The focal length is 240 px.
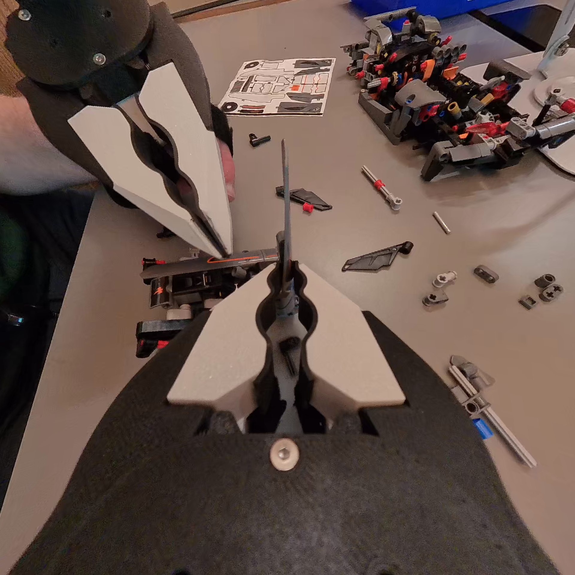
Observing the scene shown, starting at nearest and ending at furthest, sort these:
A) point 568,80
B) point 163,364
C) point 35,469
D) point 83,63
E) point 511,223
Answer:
point 163,364
point 83,63
point 35,469
point 511,223
point 568,80

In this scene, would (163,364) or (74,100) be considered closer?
(163,364)

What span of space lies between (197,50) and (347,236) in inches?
19.66

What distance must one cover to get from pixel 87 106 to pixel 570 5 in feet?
1.496

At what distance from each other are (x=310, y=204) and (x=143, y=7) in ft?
0.505

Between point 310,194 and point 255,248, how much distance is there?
0.260 feet

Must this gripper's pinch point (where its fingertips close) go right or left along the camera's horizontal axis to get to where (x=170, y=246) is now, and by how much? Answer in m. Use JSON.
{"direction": "left", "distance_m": 0.110}

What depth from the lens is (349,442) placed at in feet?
0.169

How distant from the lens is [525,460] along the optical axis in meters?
0.125

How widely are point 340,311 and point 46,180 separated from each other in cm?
34.5

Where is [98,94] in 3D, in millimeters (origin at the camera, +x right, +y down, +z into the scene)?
(-100, -101, 127)

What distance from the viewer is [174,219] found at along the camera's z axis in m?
0.126

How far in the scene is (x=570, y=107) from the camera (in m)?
0.182

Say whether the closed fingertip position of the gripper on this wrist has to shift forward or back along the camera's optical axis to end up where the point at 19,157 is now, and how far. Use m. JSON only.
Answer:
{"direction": "forward", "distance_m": 0.083}

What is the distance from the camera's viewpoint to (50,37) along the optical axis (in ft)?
0.397

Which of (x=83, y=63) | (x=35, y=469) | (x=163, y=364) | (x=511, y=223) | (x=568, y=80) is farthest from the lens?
(x=568, y=80)

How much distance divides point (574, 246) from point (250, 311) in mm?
256

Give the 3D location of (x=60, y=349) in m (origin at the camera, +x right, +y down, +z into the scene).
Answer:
(-0.176, 0.048, 0.186)

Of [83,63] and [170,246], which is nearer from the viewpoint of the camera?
[83,63]

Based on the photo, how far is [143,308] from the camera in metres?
0.197

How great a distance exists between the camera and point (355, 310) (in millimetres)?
95

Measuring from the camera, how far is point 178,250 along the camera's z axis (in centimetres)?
22.3

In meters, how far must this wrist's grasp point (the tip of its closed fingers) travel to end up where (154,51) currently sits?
0.132

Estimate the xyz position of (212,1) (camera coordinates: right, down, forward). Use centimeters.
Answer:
(-16.0, -61.1, 51.6)

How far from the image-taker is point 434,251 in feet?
0.645

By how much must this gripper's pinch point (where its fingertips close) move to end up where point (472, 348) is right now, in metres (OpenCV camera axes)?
(0.121, 0.055, 0.006)

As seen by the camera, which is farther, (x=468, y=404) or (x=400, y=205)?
(x=400, y=205)
